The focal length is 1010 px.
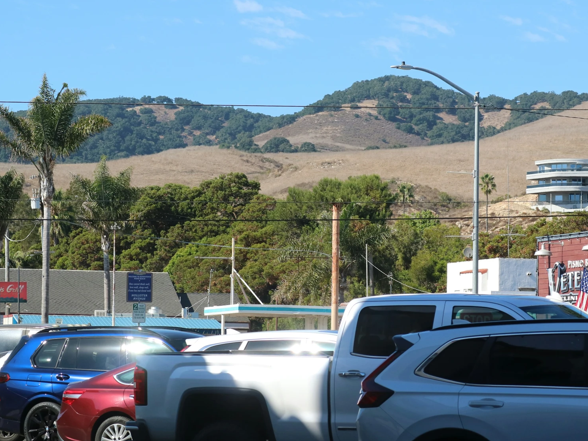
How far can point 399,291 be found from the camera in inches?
3134

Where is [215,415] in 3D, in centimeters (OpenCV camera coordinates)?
(-80, 198, 1030)

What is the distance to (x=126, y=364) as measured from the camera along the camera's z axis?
45.6ft

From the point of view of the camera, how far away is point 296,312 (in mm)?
50914

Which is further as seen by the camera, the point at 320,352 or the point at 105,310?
the point at 105,310

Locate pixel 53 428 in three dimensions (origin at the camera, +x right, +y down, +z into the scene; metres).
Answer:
(-3.57, 3.10, 15.14)

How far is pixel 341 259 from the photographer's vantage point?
63475 mm

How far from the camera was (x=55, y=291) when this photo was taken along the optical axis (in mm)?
66754

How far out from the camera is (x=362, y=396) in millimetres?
8311

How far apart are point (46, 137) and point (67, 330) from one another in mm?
26114

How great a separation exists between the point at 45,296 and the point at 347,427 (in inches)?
1292

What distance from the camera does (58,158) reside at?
139 feet

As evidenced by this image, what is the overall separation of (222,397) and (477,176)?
784 inches

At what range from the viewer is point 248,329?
2575 inches

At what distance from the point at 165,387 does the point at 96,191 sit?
180ft

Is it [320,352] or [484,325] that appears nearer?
[484,325]

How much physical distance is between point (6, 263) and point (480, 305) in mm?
57064

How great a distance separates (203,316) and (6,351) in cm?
5586

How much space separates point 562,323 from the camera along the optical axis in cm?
801

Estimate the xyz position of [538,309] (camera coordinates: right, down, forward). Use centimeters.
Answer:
(248, 90, 1015)

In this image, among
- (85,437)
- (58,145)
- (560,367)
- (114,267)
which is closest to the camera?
(560,367)

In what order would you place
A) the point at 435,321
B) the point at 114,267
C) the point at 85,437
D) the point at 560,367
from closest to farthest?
the point at 560,367 < the point at 435,321 < the point at 85,437 < the point at 114,267

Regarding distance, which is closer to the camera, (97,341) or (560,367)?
(560,367)
